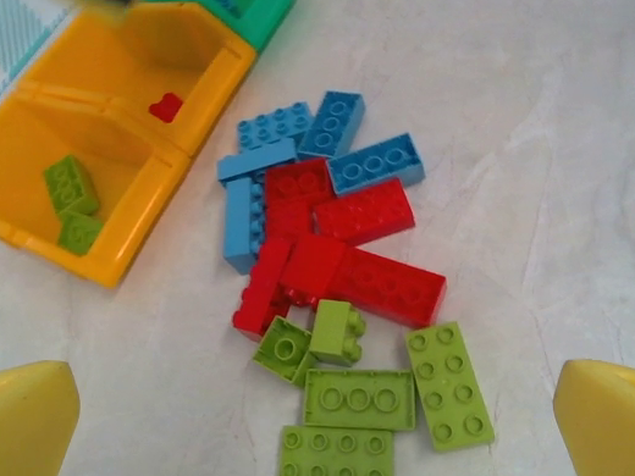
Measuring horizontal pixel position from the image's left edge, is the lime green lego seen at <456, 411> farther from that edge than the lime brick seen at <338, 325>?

yes

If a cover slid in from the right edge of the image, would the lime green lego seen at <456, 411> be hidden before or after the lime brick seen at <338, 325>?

before

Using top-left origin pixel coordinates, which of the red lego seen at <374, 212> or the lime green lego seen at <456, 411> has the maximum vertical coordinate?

the lime green lego

